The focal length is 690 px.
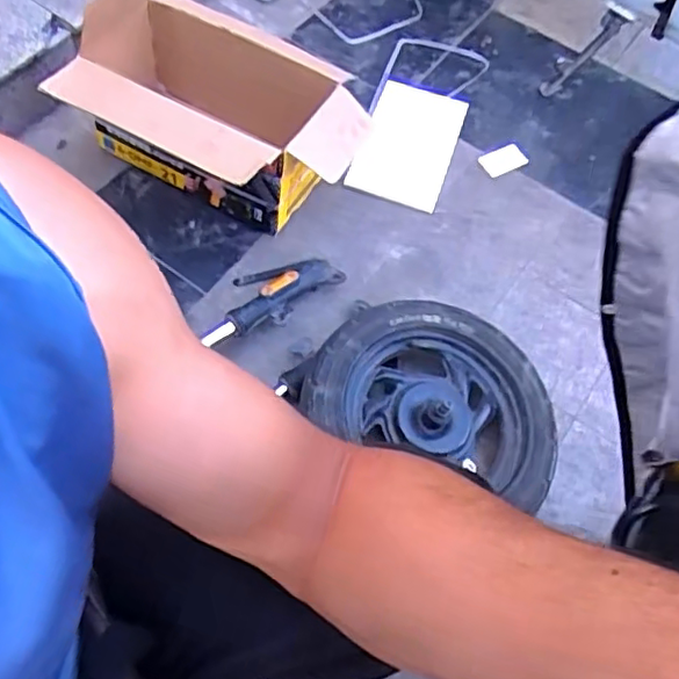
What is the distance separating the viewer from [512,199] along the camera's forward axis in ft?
4.374

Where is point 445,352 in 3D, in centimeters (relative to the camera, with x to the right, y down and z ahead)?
(16.1, 1.9, 105.8)

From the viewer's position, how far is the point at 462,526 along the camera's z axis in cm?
33.4

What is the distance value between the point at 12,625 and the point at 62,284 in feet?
0.429

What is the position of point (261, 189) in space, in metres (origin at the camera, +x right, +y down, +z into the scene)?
(-0.128, -0.246, 1.117)

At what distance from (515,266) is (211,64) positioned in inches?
25.55

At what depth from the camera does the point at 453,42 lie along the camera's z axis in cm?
150.2

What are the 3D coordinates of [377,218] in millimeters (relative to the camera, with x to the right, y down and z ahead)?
(68, -218, 1234)

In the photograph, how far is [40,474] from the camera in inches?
10.28

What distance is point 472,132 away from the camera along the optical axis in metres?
1.371

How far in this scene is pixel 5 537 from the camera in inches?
9.98

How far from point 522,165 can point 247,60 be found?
57.1 centimetres

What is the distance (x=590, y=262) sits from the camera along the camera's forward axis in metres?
1.284

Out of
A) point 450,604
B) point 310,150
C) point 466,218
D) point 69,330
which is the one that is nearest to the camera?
point 69,330

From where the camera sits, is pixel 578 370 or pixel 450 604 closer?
pixel 450 604

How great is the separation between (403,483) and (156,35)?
1.110 m

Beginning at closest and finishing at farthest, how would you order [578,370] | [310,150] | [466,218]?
1. [310,150]
2. [578,370]
3. [466,218]

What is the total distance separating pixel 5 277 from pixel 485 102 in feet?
4.601

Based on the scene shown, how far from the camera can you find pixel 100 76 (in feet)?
3.569

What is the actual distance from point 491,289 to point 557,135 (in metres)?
0.445

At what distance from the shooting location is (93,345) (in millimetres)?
263

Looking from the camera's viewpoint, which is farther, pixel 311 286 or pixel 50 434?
pixel 311 286
